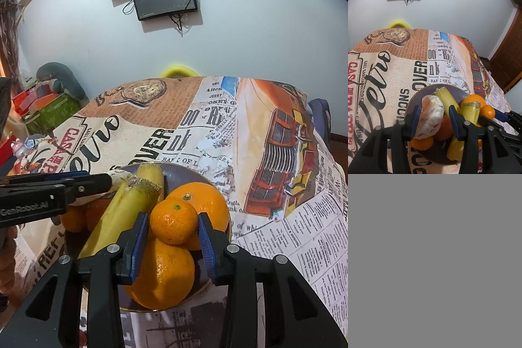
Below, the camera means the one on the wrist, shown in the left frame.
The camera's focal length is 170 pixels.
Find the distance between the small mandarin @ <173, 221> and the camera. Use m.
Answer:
0.106
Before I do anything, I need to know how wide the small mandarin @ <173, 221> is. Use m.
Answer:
0.034
